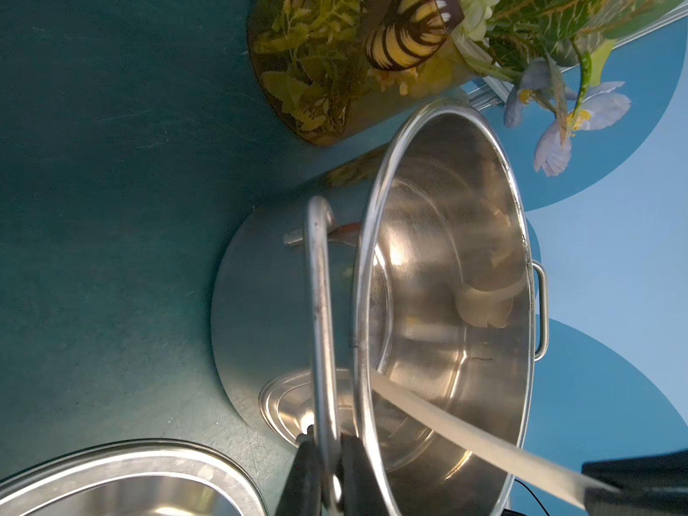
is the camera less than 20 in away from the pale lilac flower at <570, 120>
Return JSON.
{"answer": true}
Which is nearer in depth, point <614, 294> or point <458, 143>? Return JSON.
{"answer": "point <458, 143>"}
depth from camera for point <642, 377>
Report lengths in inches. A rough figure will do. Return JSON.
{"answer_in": 22}
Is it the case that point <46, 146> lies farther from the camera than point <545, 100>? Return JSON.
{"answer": false}
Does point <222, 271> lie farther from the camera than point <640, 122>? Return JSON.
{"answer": false}
